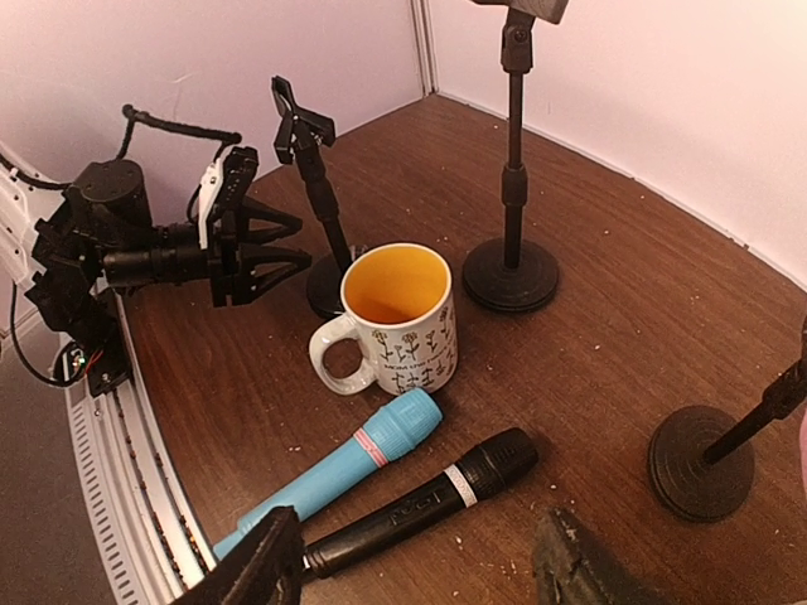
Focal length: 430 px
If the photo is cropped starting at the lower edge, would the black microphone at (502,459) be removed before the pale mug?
yes
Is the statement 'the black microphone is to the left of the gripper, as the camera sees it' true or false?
false
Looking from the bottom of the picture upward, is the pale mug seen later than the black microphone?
yes
